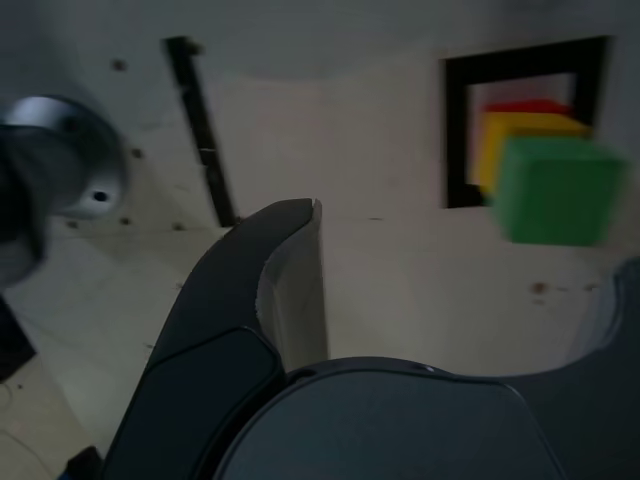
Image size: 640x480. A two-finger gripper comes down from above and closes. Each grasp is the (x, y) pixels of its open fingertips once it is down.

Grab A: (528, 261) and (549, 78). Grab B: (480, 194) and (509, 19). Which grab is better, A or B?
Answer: A

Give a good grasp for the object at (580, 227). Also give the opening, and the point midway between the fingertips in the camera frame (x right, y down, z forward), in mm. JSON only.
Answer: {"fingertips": [[517, 246], [567, 98]], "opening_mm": 70, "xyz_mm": [101, -28, 176]}

